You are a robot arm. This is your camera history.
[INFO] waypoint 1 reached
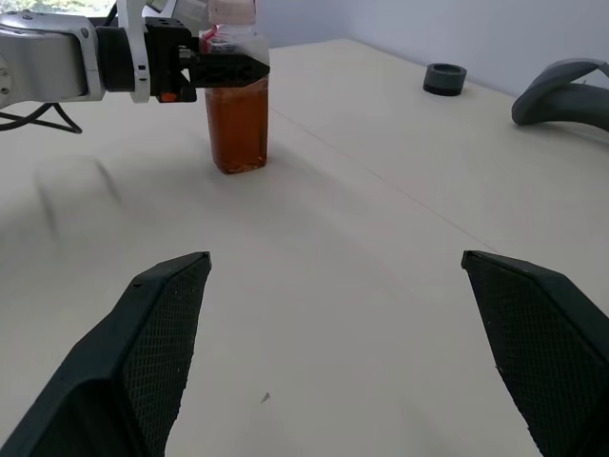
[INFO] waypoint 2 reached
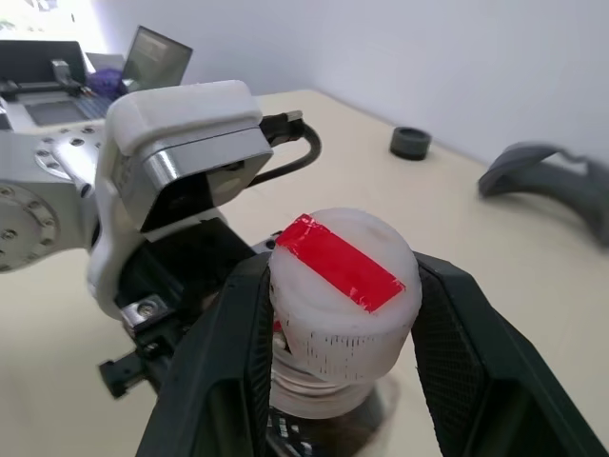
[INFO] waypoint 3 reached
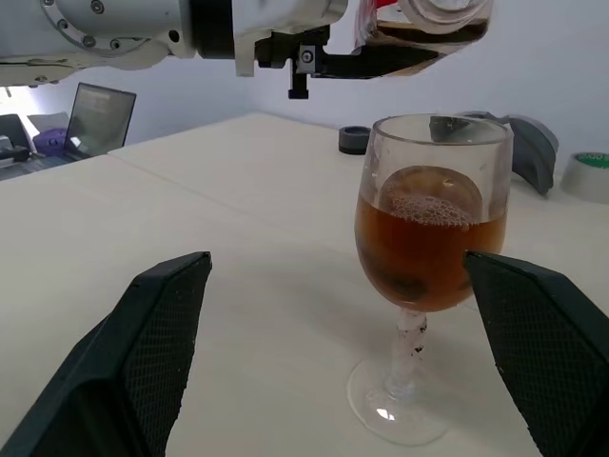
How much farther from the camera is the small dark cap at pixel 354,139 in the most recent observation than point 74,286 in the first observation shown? 359 millimeters.
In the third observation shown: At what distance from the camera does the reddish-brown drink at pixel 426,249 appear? 157 millimeters.
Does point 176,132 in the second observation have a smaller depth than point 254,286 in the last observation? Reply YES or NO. YES.
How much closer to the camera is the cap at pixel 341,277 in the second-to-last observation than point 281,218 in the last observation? 367 millimeters.
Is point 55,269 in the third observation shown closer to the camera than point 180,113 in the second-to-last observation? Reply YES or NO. NO.
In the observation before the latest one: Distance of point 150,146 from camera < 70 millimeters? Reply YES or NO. NO.
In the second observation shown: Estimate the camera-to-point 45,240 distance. 185 millimeters.
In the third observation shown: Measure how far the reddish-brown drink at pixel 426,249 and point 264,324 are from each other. 171 millimeters.
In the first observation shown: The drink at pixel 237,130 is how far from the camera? 356 millimeters.
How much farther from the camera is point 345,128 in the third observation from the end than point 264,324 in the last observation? 190 millimeters.
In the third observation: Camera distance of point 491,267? 91 millimeters.
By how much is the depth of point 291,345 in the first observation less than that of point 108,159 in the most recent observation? 428 millimeters.
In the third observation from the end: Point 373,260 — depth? 287 millimeters.
